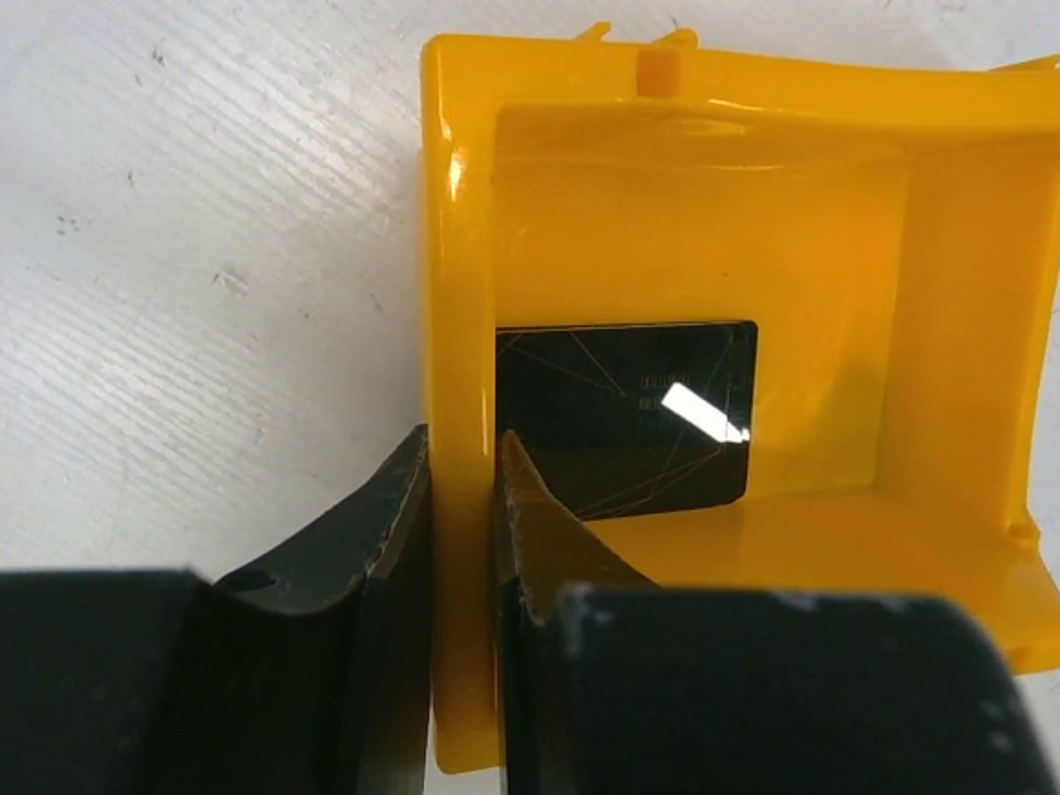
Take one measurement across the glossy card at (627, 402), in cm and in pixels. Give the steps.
Physical span: about 5.3 cm
Edges: (625, 326), (630, 516)
Apparent span = sqrt((630 - 625)^2 + (516 - 326)^2) = 190 px
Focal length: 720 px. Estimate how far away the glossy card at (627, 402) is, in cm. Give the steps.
Depth = focal length * physical span / apparent span = 720 * 5.3 / 190 = 20.1 cm
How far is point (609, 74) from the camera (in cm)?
11.1
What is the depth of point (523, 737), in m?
0.063
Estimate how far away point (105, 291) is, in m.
0.180
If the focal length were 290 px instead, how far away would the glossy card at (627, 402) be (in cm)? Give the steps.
Depth = focal length * physical span / apparent span = 290 * 5.3 / 190 = 8.1 cm
